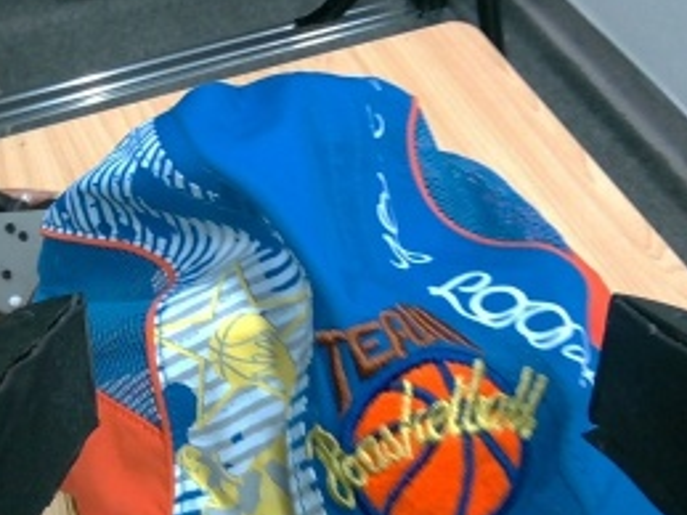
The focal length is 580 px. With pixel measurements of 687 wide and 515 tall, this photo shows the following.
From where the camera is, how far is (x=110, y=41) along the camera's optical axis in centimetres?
131.9

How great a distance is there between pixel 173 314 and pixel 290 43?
4.591ft

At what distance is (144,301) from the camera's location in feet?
0.43

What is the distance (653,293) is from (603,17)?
4.087ft

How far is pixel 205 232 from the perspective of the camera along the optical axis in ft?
0.43

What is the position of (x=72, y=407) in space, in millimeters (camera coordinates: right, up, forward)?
(-39, -22, 79)

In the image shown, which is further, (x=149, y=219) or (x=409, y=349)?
(x=149, y=219)

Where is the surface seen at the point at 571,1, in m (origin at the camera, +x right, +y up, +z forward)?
(0.567, 0.641, 1.522)

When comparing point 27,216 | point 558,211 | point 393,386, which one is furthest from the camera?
point 558,211

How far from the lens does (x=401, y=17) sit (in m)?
1.53

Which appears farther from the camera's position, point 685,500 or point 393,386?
point 393,386

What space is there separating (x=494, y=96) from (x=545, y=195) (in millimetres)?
111

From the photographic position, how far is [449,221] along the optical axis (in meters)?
0.15

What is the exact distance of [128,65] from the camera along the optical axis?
1.29 metres

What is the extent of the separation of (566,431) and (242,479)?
64 millimetres

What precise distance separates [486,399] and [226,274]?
0.192ft

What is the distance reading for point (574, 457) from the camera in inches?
4.38

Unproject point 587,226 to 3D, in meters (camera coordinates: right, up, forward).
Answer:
(0.193, 0.024, 0.479)

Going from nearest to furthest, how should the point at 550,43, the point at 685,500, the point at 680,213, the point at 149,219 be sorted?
the point at 685,500
the point at 149,219
the point at 680,213
the point at 550,43

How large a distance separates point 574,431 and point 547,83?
5.033 ft

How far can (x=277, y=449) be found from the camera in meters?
0.11

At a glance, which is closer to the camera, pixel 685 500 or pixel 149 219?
pixel 685 500

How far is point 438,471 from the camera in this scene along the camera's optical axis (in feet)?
0.32
